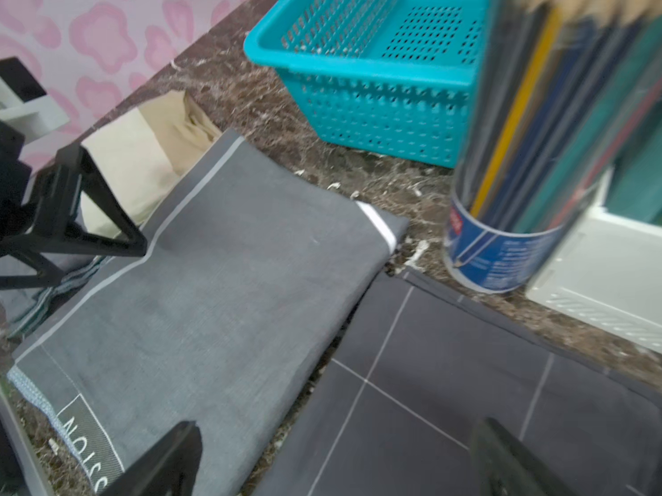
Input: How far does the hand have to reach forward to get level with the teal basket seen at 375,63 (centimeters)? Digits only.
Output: 17.4
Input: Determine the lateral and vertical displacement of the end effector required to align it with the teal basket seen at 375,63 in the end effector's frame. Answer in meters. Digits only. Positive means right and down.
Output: (0.028, -0.113)
